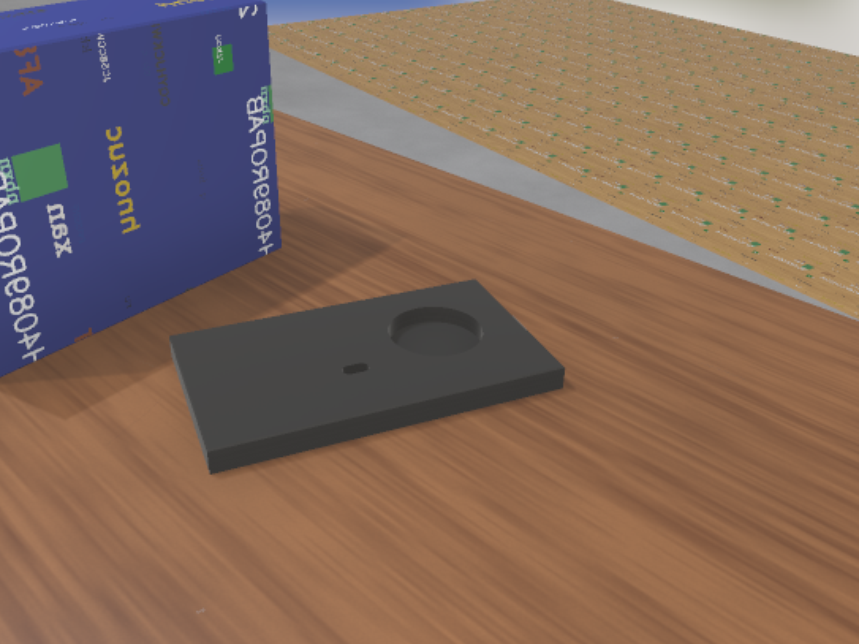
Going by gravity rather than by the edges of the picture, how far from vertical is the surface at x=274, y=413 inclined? roughly 90 degrees
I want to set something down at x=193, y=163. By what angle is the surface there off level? roughly 90 degrees
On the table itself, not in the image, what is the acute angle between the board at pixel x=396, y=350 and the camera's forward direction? roughly 65 degrees
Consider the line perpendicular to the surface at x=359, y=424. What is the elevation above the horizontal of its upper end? roughly 1 degree
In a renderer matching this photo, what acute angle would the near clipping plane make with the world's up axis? roughly 31 degrees
